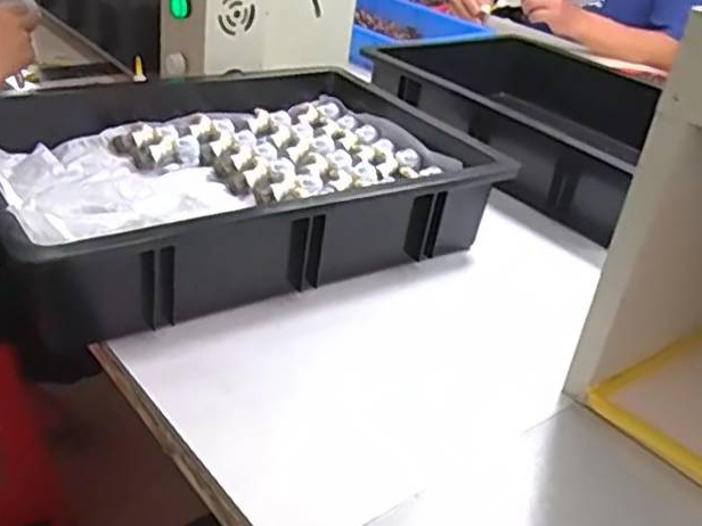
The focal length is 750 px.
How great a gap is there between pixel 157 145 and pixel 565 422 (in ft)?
1.486

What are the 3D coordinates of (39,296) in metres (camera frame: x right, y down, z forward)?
(-0.202, 0.022, 0.478)

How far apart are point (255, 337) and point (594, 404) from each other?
9.90 inches

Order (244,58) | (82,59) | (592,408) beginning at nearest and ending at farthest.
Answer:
1. (592,408)
2. (244,58)
3. (82,59)

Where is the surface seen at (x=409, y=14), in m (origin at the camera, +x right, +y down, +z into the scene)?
(0.117, -0.499, 1.507)

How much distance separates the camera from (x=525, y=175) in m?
0.794

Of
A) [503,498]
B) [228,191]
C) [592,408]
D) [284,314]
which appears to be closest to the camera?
[503,498]

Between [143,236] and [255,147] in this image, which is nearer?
[143,236]

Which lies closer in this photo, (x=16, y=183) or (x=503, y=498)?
(x=503, y=498)

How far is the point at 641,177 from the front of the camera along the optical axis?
47.1 cm

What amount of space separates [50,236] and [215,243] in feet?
0.370

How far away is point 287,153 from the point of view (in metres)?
0.754

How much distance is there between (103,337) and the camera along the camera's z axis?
533 mm

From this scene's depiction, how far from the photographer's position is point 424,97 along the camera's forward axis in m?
0.926

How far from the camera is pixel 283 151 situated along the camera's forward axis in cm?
75.0

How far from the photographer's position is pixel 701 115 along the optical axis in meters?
0.432

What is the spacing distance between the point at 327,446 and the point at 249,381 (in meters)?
0.081

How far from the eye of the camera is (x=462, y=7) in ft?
4.833

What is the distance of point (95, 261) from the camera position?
47.7 centimetres

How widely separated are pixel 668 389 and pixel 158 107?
53.5 centimetres

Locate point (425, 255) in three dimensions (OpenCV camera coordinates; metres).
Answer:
(0.067, -0.007, 0.679)

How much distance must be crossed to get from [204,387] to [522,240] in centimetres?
39.6
